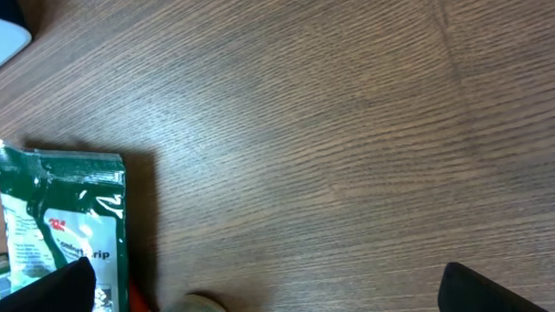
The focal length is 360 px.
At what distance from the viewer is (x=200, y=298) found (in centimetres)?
24.7

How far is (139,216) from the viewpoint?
0.846 feet

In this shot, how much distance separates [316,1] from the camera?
0.19 meters

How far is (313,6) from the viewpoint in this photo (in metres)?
0.19

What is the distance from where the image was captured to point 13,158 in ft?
0.86

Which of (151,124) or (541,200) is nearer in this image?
(541,200)

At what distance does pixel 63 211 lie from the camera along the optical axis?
0.797 feet

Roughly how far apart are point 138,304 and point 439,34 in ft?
0.86

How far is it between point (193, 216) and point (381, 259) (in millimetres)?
122

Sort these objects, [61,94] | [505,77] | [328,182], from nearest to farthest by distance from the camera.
1. [505,77]
2. [328,182]
3. [61,94]

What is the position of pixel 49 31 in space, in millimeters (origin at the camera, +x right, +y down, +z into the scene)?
(-169, -92, 255)

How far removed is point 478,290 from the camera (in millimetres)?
80

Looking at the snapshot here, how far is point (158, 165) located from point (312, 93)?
11.8cm

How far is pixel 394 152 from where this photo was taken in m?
0.19

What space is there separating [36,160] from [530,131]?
30.0cm

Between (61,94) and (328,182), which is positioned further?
(61,94)

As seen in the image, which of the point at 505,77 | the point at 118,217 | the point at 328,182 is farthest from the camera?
the point at 118,217

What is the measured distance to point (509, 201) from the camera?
175mm

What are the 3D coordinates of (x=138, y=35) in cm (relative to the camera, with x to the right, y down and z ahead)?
(-9.1, -7.9, 22.9)

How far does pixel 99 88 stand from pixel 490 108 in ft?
0.79

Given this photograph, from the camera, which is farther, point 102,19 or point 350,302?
point 102,19

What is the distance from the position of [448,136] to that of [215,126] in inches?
5.16

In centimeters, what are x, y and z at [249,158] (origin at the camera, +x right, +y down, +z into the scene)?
(-1.7, 0.1, 21.9)
